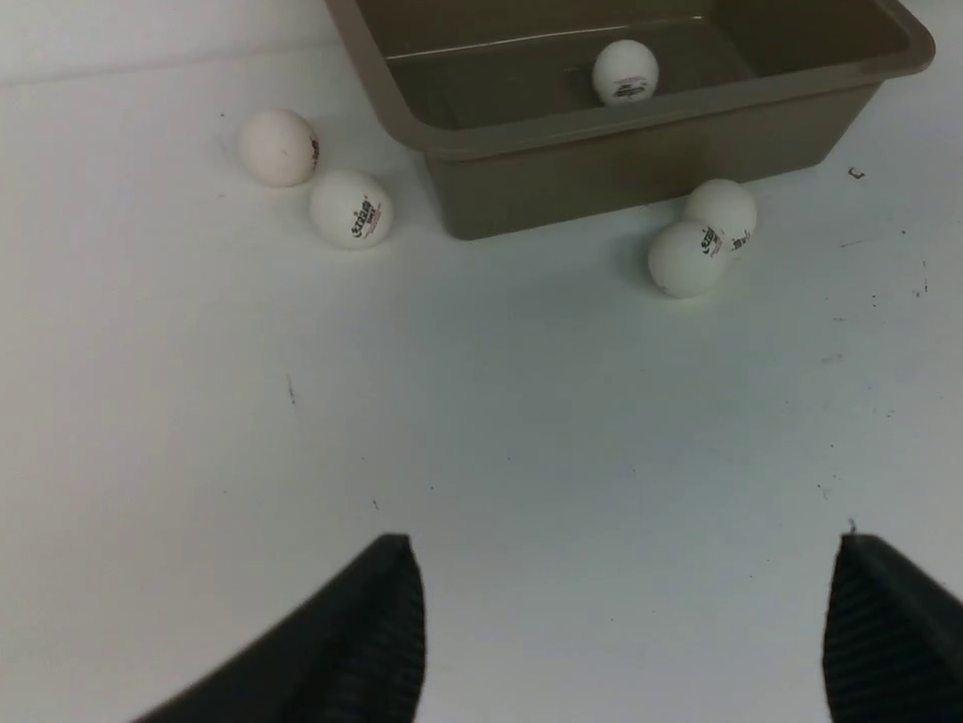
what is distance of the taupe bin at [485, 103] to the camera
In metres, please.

Around 0.556 m

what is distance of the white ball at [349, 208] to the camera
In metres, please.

Around 0.452 m

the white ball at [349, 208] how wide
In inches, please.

Around 1.6 in

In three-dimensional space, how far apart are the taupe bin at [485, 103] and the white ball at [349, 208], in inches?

Around 5.6 in

